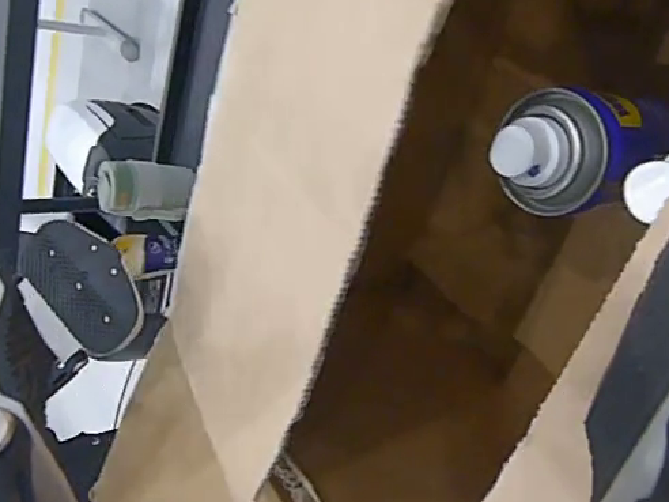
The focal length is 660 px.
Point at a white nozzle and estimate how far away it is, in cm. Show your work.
Pixel: (529, 147)
Opposite edges: (490, 148), (567, 148)
Apparent size = 567 − 490 = 77 px
Physical size ≈ 2.5 cm
Depth = focal length × physical size / apparent size = 660 × 2.5 / 77 = 21.4 cm
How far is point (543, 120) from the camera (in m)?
0.219
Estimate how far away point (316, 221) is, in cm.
21.6
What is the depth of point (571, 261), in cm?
32.6
